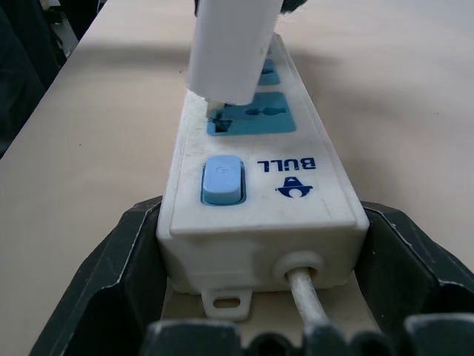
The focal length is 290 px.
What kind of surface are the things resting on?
A plain, pale beige surface

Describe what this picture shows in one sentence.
A white power strip with blue sockets and a blue switch lies on a pale surface between black gripper fingers, with a white object plugged into it or held just above it.

Judging by the image, how wide do you think the small blue switch near (222, 180) is (centimetres)? Leave out the unit.
1.0

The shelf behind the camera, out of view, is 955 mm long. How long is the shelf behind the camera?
955 mm

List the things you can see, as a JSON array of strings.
["white power strip", "blue sockets", "blue switch", "white cable", "white object above the sockets", "black gripper fingers", "pale surface"]

